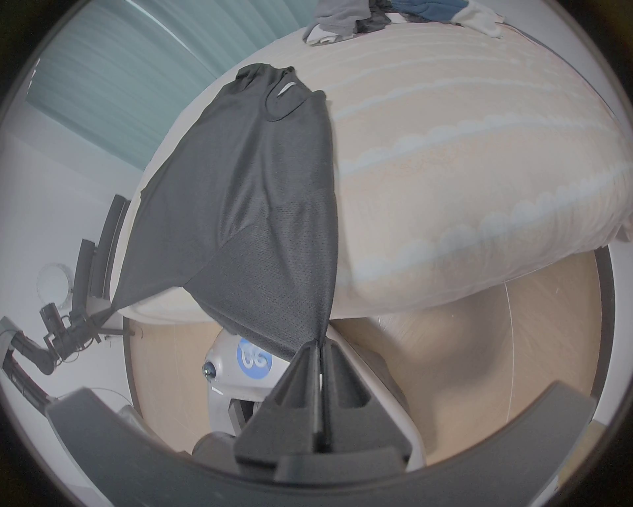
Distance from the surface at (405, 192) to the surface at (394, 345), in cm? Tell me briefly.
Straight-line distance, the surface at (394, 345) to the surface at (405, 192): 46.0 centimetres.
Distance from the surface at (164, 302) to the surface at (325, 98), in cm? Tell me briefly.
Straight-line distance, the surface at (325, 98) to the surface at (164, 302): 35.5 centimetres.
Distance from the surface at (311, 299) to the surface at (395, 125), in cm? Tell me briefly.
Straight-line distance, the surface at (395, 125) to the surface at (311, 299): 15.0 centimetres.
